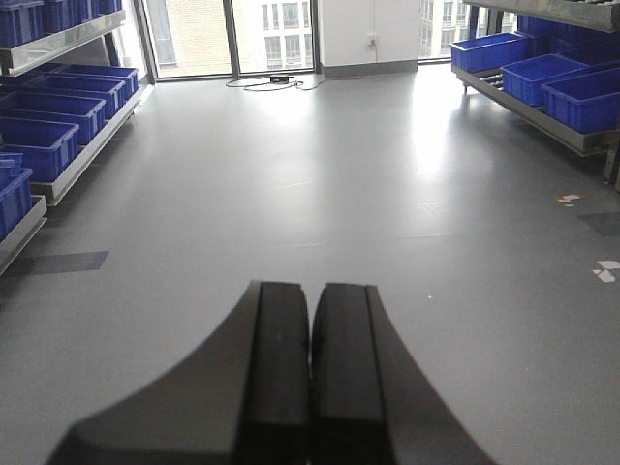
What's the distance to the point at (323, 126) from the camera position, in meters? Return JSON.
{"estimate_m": 3.143}
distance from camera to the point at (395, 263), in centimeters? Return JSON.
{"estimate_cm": 168.4}
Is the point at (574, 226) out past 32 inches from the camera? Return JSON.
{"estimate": true}
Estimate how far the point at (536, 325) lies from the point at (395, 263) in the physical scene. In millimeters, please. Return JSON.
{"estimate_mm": 479}
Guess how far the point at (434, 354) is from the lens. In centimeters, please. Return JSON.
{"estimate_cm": 130.1}
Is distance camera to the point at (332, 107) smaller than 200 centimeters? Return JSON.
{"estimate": false}
